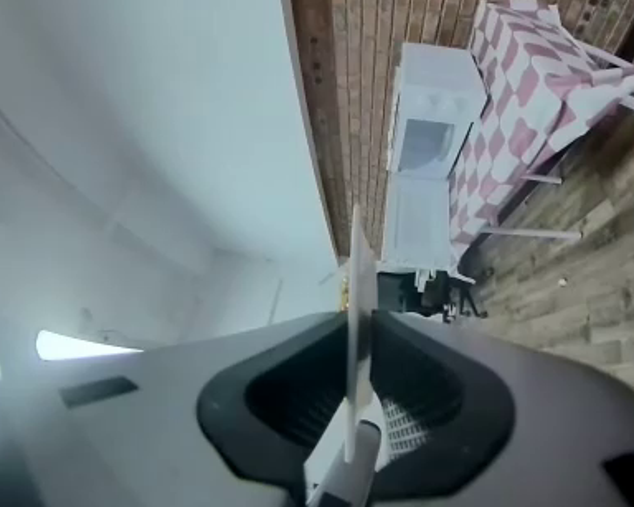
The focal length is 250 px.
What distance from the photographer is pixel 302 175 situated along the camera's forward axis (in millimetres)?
1485

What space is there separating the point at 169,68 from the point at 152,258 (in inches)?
83.40

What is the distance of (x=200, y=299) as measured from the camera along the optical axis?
3.44 metres

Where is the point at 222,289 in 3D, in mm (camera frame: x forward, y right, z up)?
(3448, -1282, -512)

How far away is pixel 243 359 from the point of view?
0.08m

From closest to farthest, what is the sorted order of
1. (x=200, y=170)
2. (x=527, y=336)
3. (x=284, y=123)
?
(x=284, y=123) < (x=527, y=336) < (x=200, y=170)

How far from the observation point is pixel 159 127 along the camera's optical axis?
132.5cm

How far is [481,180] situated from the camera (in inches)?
22.57

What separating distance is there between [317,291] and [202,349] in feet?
10.59

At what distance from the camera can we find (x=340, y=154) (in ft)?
4.63

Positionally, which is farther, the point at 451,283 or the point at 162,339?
the point at 162,339

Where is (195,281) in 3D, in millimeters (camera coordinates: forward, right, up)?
(3335, -1611, -410)

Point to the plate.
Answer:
[357,317]

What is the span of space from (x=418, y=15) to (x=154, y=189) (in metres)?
2.50

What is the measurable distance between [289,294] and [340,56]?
285.6 centimetres

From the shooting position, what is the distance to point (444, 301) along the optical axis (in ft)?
6.92

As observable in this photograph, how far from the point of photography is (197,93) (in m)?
1.01

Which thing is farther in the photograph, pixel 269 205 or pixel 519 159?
pixel 269 205
